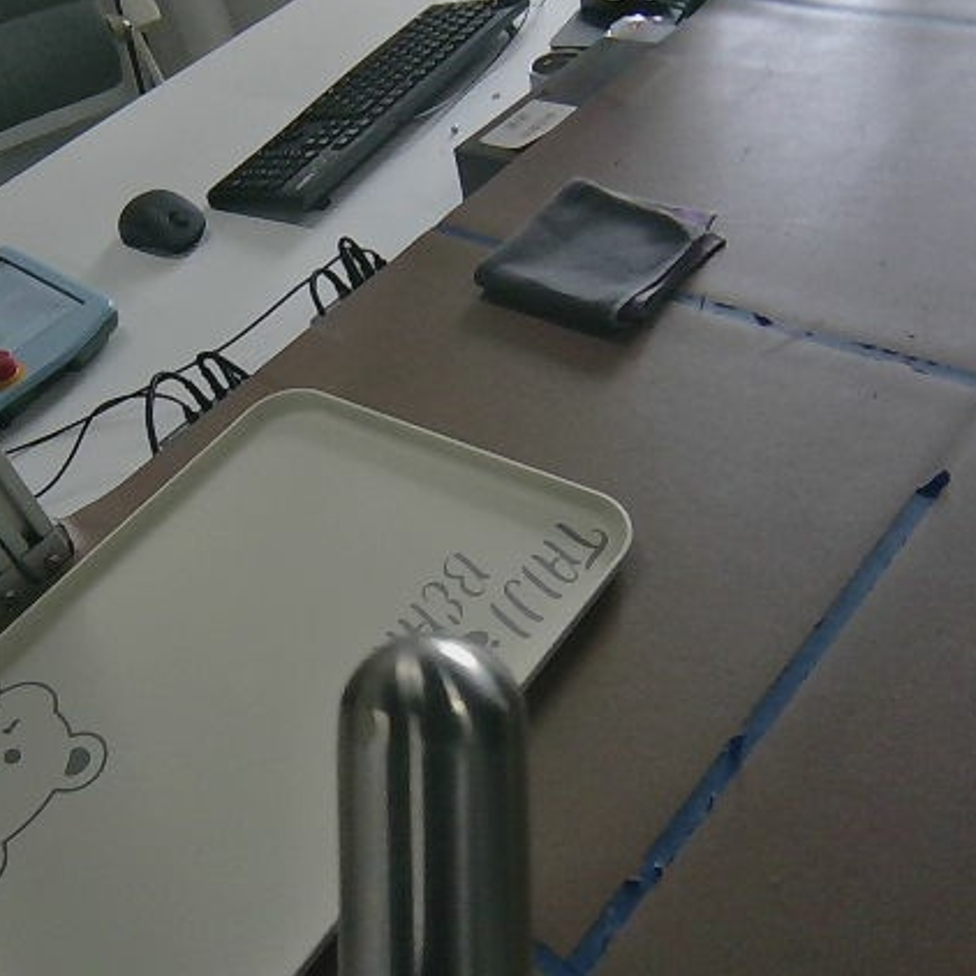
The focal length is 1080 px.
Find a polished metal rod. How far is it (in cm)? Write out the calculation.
Position in the image: (433, 796)
Edge pixels: (342, 864), (527, 861)
Span in pixels = sqrt((527 - 342)^2 + (864 - 861)^2) = 185 px
Physical span: about 1.9 cm
Distance from the camera = focal length * physical span / span in pixels = 1080 * 1.9 / 185 = 11.1 cm
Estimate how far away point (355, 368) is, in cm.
69.7
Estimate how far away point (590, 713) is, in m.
0.47
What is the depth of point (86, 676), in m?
0.56
